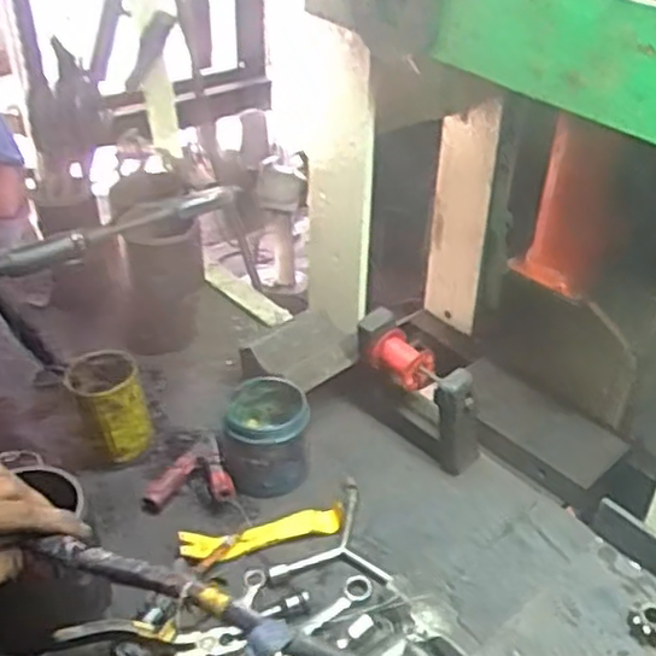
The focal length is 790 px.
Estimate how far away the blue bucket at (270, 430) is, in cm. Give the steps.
Edge pixels: (264, 376), (264, 498)
True size across the view ≈ 13.6 cm
Size in pixels = 498 - 376 = 122 px
Distance = focal length · true size / size in pixels = 790 · 13.6 / 122 = 88.1 cm
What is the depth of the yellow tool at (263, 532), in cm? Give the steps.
Edge pixels: (179, 550), (342, 522)
True size across the view ≈ 17.2 cm
Size in pixels = √((342 - 179)² + (550 - 522)²) = 165 px
Distance = focal length · true size / size in pixels = 790 · 17.2 / 165 = 82.4 cm
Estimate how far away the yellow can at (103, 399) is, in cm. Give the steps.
Edge pixels: (88, 353), (137, 458)
True size across the view ≈ 12.9 cm
Size in pixels = √((137 - 88)² + (458 - 353)²) = 116 px
Distance = focal length · true size / size in pixels = 790 · 12.9 / 116 = 87.9 cm
